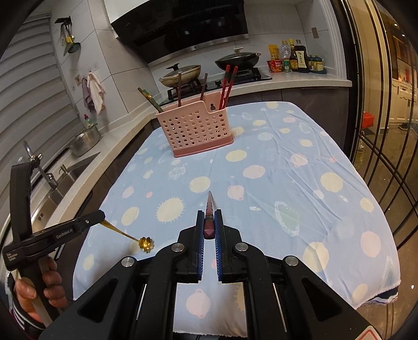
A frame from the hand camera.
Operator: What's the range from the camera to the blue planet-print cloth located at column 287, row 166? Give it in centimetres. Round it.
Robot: 32 cm
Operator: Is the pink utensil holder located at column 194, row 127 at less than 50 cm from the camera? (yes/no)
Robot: yes
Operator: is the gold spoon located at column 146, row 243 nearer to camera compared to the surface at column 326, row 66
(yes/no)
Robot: yes
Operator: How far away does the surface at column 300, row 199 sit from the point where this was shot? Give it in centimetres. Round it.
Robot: 25 cm
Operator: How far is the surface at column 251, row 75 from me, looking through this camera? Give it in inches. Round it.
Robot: 36 in
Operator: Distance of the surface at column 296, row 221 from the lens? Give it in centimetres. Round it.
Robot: 22 cm
